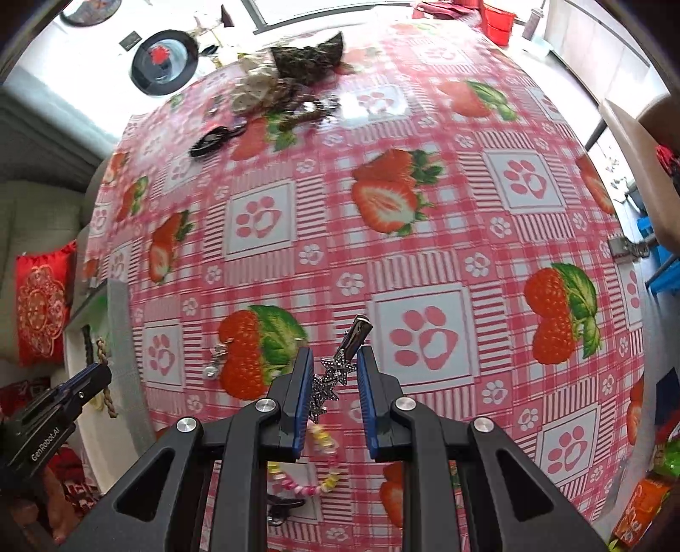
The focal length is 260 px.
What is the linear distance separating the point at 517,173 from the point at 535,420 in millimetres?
212

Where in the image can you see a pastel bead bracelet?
(314, 466)

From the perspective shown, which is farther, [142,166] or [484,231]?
[142,166]

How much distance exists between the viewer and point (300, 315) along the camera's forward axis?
201mm

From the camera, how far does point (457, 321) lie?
0.559ft

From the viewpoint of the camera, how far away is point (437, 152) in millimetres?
202

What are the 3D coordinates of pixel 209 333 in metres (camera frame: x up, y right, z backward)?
(-0.040, -0.113, -0.219)

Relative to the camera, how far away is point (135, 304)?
0.259 meters

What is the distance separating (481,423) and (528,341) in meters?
0.137

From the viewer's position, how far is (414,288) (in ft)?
0.600

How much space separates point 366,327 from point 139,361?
278 millimetres

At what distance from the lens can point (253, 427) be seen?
64 millimetres

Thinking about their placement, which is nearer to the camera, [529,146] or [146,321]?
[529,146]

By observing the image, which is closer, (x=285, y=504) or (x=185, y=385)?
(x=285, y=504)

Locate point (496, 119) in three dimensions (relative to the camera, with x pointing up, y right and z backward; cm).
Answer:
(18.2, 17.4, -19.4)

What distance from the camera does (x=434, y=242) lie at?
187mm

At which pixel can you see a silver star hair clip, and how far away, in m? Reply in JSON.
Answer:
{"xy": [340, 365], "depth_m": 0.125}

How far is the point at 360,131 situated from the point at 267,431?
26.1cm

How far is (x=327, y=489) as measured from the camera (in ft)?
0.522
